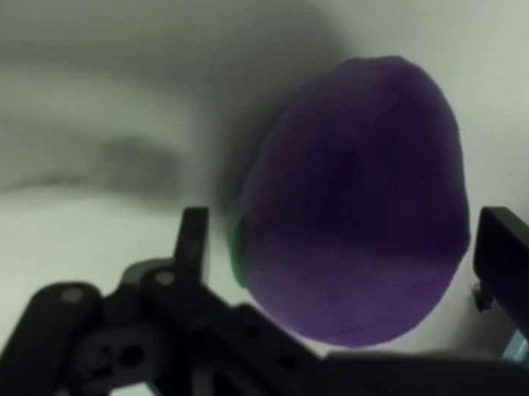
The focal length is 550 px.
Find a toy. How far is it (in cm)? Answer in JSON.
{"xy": [351, 287], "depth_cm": 13.2}
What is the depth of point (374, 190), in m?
0.13
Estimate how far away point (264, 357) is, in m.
0.09
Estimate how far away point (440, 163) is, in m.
0.13
